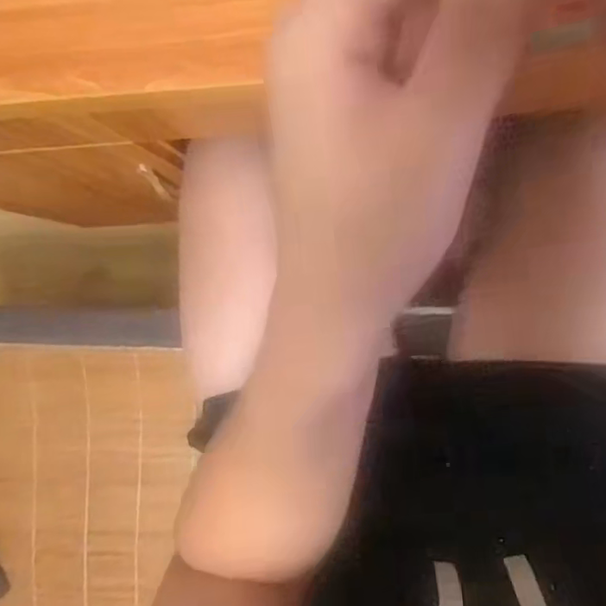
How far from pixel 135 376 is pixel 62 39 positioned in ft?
1.365

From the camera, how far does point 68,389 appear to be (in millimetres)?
670

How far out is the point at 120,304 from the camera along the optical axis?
114.7 centimetres

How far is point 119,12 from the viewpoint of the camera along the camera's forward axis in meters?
0.303

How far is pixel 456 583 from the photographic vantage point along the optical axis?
36.9 cm

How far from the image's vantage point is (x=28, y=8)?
31.3 centimetres

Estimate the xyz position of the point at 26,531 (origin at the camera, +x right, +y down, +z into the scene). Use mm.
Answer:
(-323, 272, 696)

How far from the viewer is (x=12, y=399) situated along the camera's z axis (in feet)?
2.253

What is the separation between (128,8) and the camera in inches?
11.89

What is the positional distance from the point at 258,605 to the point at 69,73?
0.295 meters

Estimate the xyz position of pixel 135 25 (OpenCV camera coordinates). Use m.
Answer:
(-0.080, -0.134, 0.302)

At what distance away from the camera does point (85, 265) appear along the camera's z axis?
1.145 meters

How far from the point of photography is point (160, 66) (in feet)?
0.995

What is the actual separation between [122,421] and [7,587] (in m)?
0.251

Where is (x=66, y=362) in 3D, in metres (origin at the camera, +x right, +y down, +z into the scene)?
(-0.257, 0.068, 0.661)
